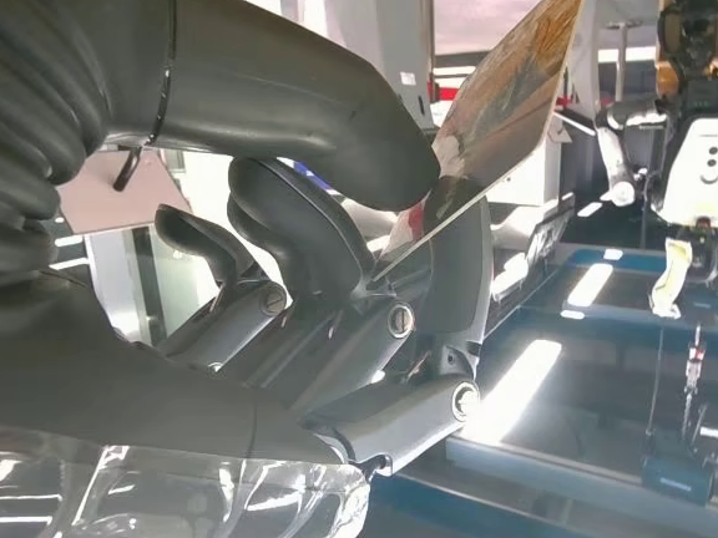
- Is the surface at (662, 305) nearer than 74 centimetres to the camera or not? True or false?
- false
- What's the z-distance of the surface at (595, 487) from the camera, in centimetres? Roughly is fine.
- 221 centimetres
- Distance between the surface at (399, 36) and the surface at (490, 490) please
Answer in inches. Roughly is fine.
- 83 inches
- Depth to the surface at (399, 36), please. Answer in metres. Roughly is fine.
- 1.31 metres
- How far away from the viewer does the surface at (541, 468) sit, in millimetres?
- 2341 millimetres
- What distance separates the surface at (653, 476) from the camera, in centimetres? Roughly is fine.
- 188 centimetres
